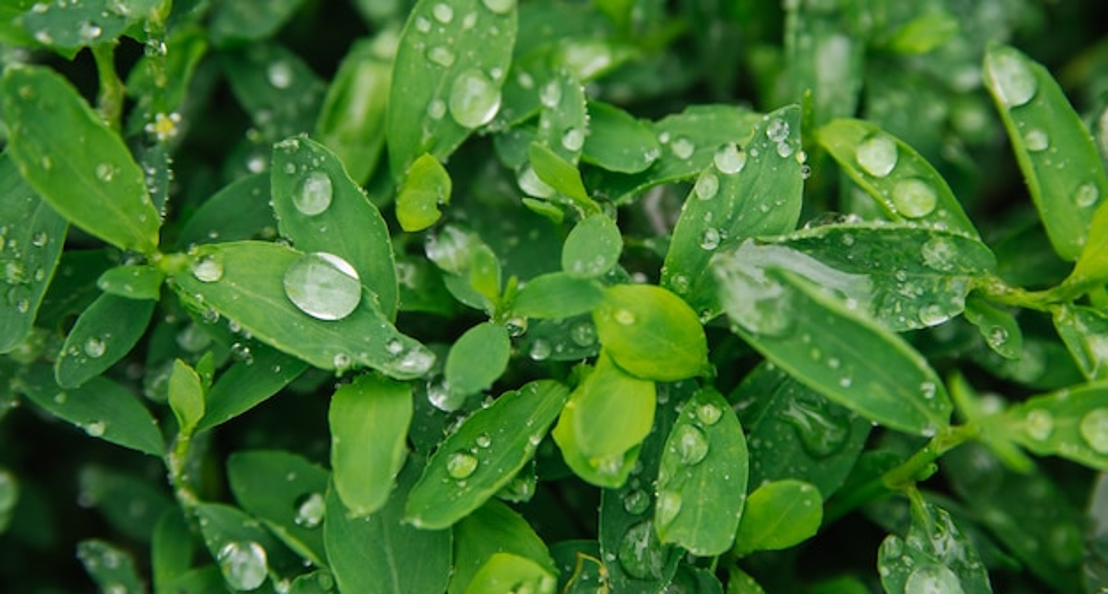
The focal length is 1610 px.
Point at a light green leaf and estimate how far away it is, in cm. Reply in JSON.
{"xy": [285, 320], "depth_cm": 11.0}
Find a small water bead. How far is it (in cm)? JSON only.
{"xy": [323, 285], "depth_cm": 11.1}
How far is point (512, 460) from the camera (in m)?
0.110
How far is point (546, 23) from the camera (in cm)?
14.0
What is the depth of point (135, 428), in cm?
12.1
